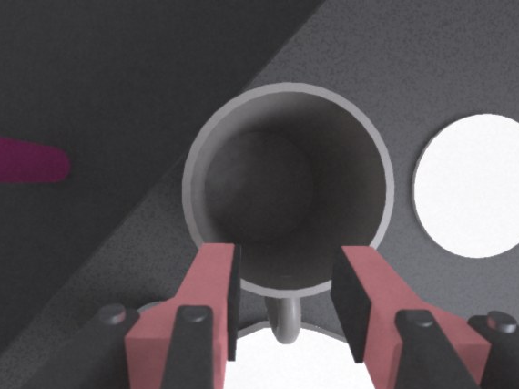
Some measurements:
fingers-to-spot at [394, 93] vertical offset, gripper frame	up: 0.048 metres
the mug distance (gripper tips)	0.134 metres
the coaster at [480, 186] lateral displacement from the jaws	right: 0.145 metres
the coaster forward distance from tips along the gripper's axis	0.146 metres
gripper advance to level with the spot at [394, 93]	0.158 metres
